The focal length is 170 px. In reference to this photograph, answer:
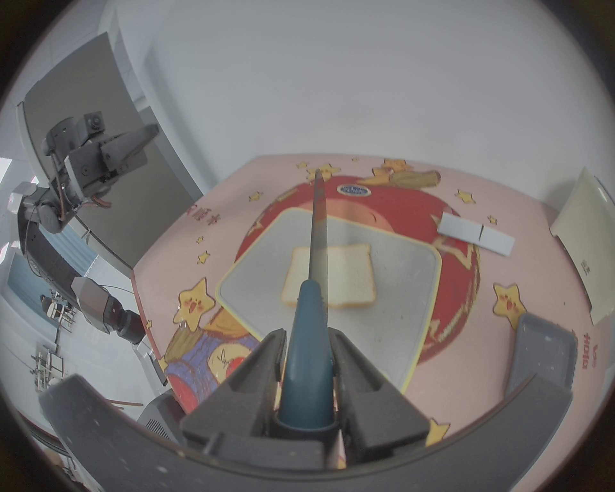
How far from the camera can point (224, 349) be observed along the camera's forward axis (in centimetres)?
16.5

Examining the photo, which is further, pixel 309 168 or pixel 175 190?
pixel 175 190

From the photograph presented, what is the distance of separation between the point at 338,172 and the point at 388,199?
14.7 cm

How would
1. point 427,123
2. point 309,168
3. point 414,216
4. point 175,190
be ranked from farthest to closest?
1. point 175,190
2. point 309,168
3. point 427,123
4. point 414,216

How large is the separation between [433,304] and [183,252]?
0.434m

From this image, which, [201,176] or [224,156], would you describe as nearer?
[224,156]

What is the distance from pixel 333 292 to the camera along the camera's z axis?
177 millimetres

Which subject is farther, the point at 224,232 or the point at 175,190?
the point at 175,190

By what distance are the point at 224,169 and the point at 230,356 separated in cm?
88.4

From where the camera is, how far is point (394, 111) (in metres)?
0.273

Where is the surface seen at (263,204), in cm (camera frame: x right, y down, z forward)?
(-9.4, -8.8, 34.4)

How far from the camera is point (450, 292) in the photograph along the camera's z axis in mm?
146

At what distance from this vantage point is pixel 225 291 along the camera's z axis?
21.7 cm

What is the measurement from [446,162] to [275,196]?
404 millimetres

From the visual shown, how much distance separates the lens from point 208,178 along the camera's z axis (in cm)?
94.2

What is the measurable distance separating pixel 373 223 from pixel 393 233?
0.036m

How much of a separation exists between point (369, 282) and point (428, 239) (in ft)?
0.364

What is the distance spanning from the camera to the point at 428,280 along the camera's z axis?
16.1cm

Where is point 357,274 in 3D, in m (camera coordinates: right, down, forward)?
(0.058, 0.033, 0.185)

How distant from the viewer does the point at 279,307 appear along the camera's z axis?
18.5 cm

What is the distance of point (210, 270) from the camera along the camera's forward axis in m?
0.253

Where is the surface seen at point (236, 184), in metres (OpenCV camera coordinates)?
(-0.215, -0.187, 0.465)

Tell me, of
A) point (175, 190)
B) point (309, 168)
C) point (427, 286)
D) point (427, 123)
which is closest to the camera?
point (427, 286)
